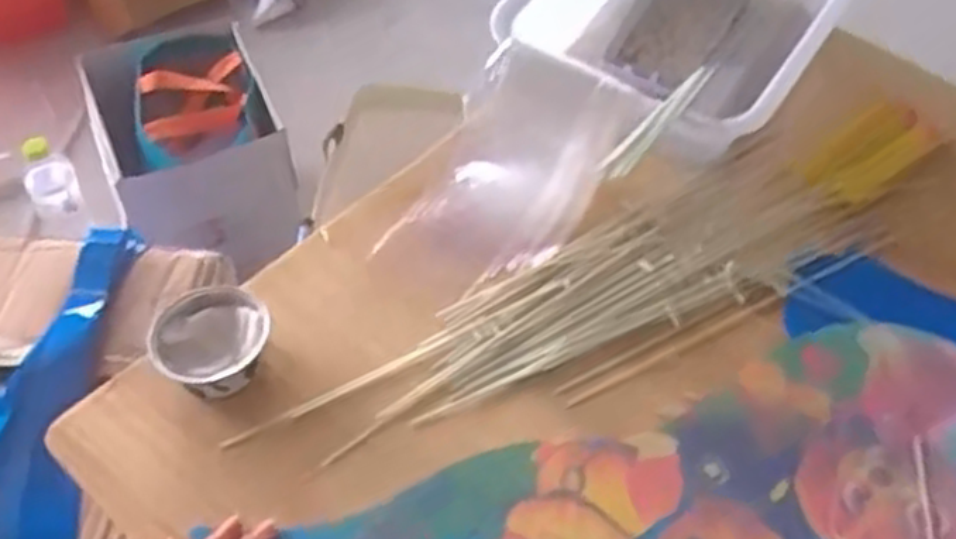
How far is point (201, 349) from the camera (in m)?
0.716
